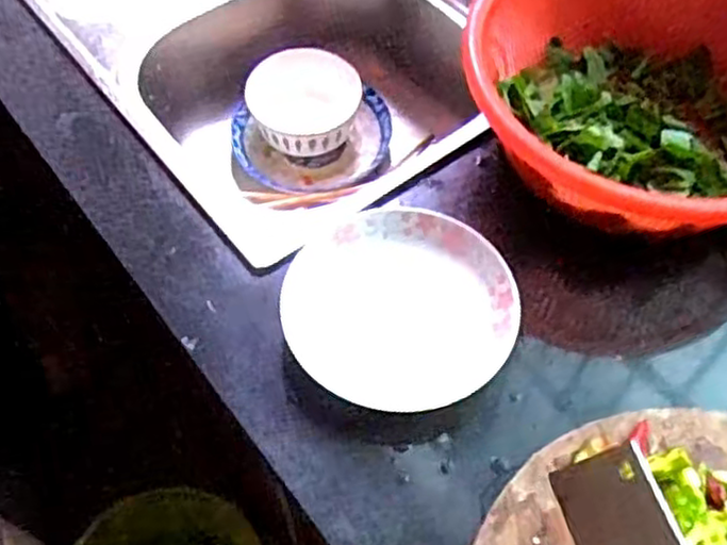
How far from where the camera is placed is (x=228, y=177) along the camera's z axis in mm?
886

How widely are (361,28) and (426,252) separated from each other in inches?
14.71

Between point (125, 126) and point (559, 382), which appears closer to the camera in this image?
point (559, 382)

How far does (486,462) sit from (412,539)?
76 millimetres

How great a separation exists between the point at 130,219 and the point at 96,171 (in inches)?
2.59

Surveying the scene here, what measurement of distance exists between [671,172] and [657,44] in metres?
0.185

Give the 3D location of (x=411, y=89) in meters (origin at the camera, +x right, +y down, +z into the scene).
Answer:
(0.056, -0.214, 0.902)

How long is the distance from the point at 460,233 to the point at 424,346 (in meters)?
0.106

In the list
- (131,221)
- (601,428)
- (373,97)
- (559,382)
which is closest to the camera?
(601,428)

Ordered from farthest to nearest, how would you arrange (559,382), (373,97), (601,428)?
(373,97), (559,382), (601,428)

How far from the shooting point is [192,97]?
33.52 inches

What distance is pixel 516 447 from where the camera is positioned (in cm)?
54.8

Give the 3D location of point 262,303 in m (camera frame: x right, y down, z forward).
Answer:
(-0.080, 0.025, 0.607)

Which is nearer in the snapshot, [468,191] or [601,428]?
[601,428]

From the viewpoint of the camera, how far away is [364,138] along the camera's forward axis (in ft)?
3.021

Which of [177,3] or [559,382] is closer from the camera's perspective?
[559,382]

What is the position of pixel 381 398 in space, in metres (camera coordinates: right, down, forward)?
(0.013, 0.088, 0.536)

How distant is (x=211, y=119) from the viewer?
0.884 meters

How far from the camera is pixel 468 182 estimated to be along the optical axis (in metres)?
0.678

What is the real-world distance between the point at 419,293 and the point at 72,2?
520 mm

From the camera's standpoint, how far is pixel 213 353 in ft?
1.915

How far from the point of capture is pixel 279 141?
86.3 centimetres

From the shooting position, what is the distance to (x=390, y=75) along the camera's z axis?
89.9 cm
